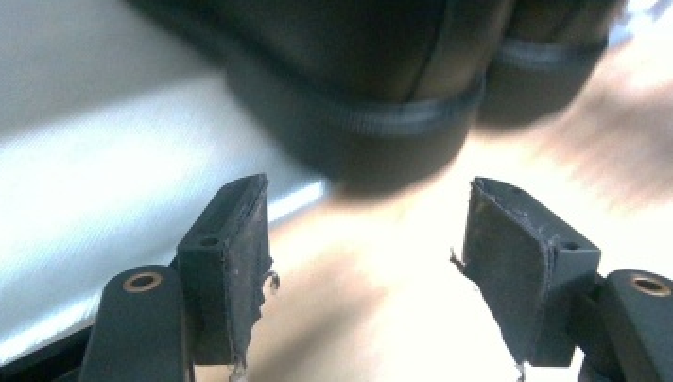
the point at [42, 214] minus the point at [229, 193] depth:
51 millimetres
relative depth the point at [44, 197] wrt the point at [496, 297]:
54 millimetres
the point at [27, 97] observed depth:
165 millimetres
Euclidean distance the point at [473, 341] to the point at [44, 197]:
161 millimetres
